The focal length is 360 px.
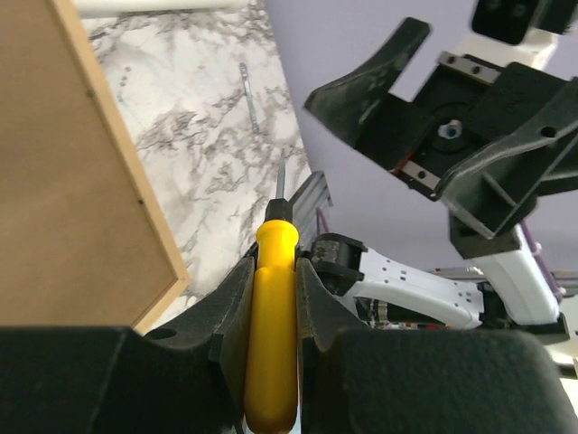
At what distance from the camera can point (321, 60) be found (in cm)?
67.6

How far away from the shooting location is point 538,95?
0.216 metres

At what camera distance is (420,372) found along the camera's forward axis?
0.031 meters

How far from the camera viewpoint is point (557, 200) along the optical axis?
2.137ft

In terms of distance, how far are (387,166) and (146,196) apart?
229 mm

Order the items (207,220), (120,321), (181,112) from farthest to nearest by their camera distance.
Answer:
(207,220), (181,112), (120,321)

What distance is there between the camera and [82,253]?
28.8cm

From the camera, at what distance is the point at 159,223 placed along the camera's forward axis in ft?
1.177

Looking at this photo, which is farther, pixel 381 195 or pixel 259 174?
pixel 381 195

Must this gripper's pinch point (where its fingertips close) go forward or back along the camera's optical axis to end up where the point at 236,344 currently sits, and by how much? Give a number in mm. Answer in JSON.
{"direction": "back", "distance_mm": 68}

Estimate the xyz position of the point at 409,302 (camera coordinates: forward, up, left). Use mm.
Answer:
(500, -115, -166)

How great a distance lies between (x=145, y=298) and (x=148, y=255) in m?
0.043

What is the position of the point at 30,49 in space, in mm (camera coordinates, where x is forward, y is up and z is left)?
(249, 122, 186)

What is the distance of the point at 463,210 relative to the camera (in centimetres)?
19.1

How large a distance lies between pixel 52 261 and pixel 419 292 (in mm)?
430

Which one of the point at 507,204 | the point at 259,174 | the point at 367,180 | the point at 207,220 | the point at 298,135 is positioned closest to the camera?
the point at 507,204

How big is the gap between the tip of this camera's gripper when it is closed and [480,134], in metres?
0.170

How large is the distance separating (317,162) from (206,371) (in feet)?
2.490

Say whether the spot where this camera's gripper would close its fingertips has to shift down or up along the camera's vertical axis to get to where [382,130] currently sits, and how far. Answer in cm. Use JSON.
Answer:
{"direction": "up", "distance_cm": 8.6}

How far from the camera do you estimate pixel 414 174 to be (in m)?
0.254

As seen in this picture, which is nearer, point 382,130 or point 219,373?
point 219,373

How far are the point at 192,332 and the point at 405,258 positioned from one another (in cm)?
83.6

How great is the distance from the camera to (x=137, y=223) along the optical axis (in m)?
0.339

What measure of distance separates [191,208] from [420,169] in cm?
28.1

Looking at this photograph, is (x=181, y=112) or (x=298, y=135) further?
(x=298, y=135)

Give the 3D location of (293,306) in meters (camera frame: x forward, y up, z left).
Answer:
(0.123, -0.029, -0.001)

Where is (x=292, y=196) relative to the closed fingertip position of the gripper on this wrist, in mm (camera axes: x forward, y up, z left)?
(536, 67, -7)
